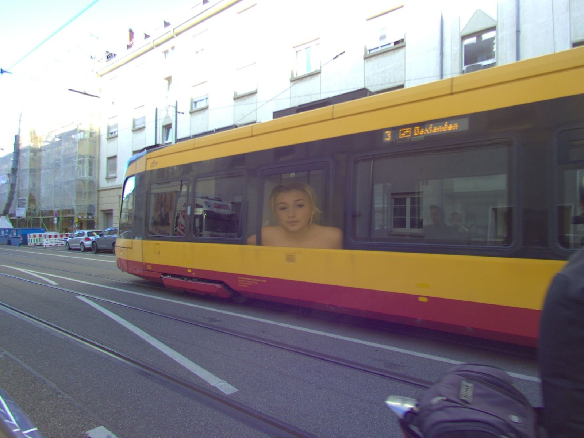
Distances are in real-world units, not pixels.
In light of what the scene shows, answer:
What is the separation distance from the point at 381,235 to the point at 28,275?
11.8m

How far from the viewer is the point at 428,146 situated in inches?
173

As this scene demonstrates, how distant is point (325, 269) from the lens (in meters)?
5.26

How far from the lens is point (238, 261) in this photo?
6.40 metres

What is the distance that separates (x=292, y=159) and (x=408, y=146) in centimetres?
195

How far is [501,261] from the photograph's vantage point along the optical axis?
3.89 meters

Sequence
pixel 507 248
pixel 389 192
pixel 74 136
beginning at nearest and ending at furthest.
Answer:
1. pixel 507 248
2. pixel 389 192
3. pixel 74 136

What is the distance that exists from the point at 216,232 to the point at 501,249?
16.1 feet

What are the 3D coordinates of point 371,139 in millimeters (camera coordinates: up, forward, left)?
(1048, 4939, -1068)

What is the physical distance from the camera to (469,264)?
4.09 m

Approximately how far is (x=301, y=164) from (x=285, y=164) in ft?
0.94

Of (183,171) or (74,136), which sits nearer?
(183,171)

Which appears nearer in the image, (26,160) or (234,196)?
(234,196)

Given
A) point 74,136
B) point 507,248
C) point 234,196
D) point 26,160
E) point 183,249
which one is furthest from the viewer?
point 26,160

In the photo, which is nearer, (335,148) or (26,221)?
(335,148)

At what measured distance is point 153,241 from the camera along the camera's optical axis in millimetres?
8060

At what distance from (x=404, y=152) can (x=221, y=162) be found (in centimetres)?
356

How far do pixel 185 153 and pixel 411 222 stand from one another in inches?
183

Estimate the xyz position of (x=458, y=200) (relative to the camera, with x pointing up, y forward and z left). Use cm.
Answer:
(21, 434, -197)

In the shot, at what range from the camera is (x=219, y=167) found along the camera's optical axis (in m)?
6.77

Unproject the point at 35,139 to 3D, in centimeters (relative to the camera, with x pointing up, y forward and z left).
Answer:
(785, 3701, 2622)

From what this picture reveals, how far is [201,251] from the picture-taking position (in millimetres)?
7036

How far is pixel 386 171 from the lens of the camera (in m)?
4.81
